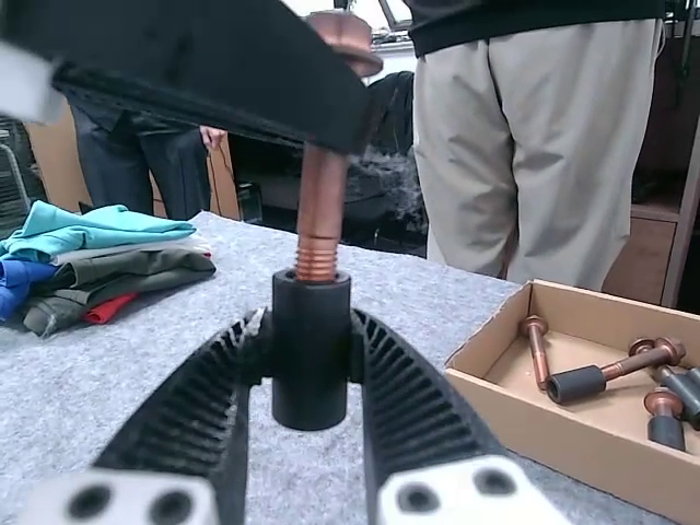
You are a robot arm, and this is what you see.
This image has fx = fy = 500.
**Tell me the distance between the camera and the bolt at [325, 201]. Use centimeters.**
13.0

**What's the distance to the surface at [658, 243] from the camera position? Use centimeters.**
100.3

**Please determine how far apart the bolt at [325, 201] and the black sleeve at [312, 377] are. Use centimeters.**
4.6

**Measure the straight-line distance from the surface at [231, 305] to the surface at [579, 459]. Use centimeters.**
33.4

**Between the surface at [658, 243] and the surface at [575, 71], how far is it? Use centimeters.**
59.3

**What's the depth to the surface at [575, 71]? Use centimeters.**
57.7

